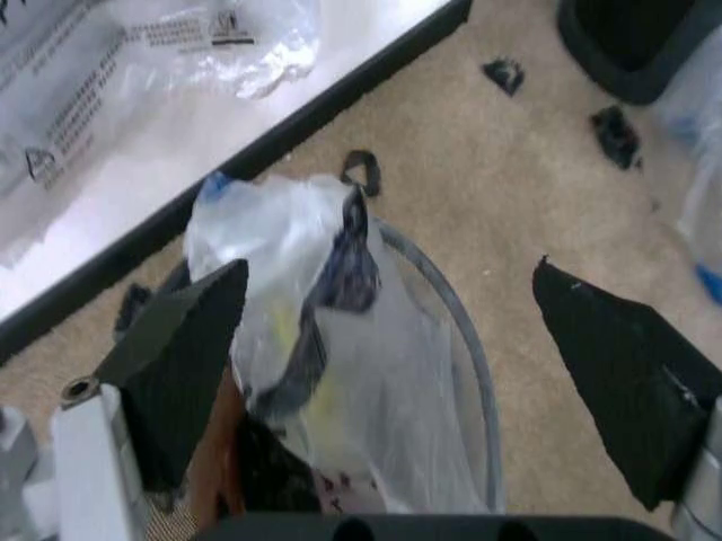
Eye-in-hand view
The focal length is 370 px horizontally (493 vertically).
**i need the depth for the surface at [102, 142]**
30.1 centimeters

**Checking: how far is the surface at [151, 200] from my camera right now?**
46.0 centimeters

**So how far away from us is the surface at [441, 139] in this picture?**
60.1 centimeters

**Depth to the surface at [413, 34], please.**
60.1 centimeters

